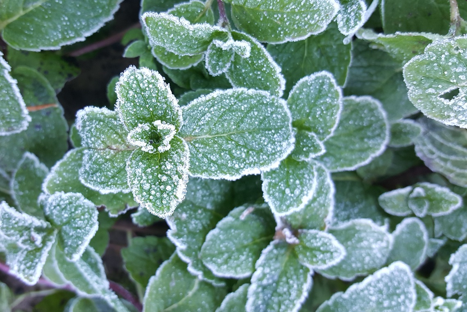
Prompt: Would you mind estimating how wide the frosted leaf at (x=236, y=133) is?
[a] 2.3 cm
[b] 1.2 cm
Response: [a]

Prompt: Tell me the distance from the camera to the frosted leaf at (x=236, y=133).
[a] 31.8 cm
[b] 7.3 cm
[c] 15.3 cm
Response: [c]

Prompt: How much length does the rosette of small leaves at (x=137, y=144) have?
[a] 3.4 cm
[b] 6.9 cm
[c] 14.0 cm
Response: [a]

